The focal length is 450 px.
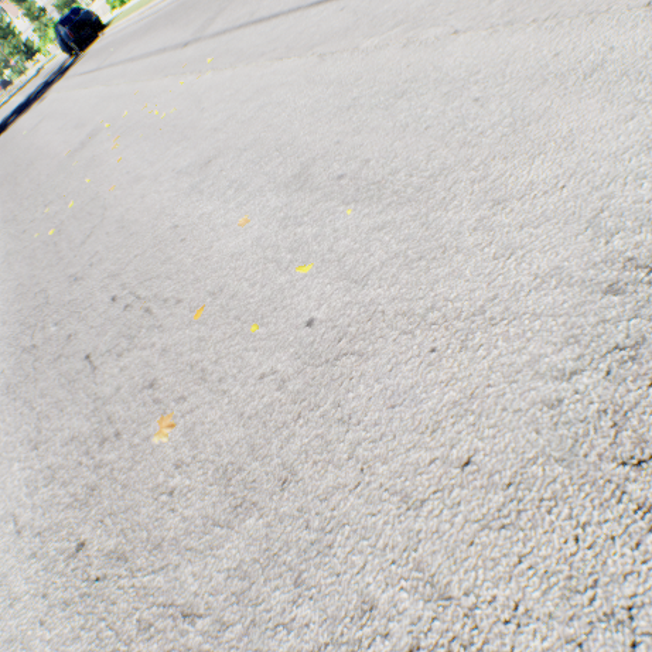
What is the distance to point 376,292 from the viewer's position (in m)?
1.75

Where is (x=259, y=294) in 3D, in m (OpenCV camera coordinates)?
(-0.32, -0.15, 2.13)

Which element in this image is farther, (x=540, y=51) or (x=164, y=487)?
(x=540, y=51)

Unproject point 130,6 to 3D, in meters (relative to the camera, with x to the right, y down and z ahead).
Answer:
(-9.83, -16.11, 21.15)

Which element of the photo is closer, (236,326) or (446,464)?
(446,464)

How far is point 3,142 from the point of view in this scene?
15546 mm

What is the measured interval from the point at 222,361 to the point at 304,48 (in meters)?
3.16

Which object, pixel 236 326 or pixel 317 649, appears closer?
pixel 317 649

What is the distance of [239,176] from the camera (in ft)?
9.77

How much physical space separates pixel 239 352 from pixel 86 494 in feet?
2.92

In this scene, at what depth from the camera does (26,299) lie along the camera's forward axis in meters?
3.89

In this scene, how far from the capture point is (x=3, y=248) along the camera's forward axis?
217 inches

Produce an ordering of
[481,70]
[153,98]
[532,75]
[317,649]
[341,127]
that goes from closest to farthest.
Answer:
[317,649] < [532,75] < [481,70] < [341,127] < [153,98]

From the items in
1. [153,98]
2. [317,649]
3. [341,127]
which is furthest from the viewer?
[153,98]

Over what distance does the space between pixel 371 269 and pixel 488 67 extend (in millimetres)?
1263

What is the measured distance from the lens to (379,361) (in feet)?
5.15

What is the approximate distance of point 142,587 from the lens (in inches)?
62.2

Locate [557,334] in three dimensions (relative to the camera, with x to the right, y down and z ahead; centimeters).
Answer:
(65, 2, 130)

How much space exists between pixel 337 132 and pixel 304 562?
2.22 m

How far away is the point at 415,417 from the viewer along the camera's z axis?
4.57ft

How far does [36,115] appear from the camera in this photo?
14.7m

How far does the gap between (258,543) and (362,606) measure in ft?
1.27

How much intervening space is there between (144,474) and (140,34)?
13.7 metres
